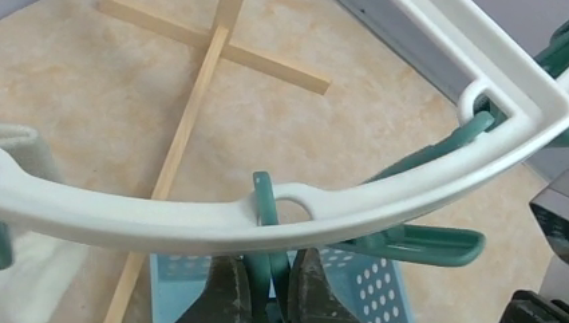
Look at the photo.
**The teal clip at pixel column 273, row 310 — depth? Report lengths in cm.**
12.2 cm

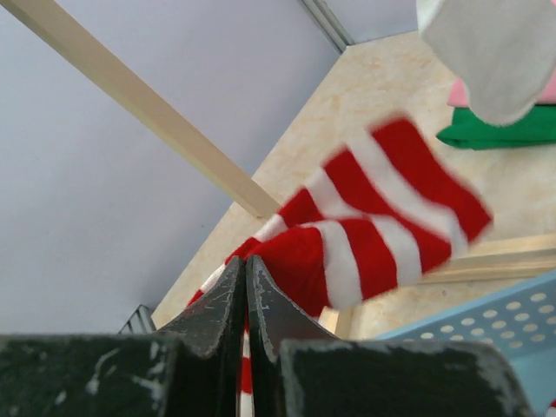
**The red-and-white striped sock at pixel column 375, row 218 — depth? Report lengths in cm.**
17.1 cm

